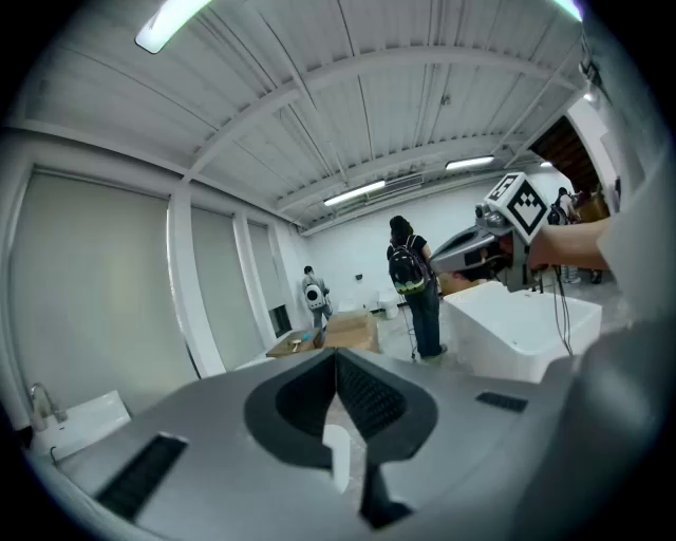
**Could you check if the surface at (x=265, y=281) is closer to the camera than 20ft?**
yes

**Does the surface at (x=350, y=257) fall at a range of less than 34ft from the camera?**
yes

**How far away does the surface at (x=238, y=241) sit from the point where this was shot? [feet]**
about 7.1ft

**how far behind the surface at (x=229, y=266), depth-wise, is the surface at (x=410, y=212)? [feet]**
about 6.1ft

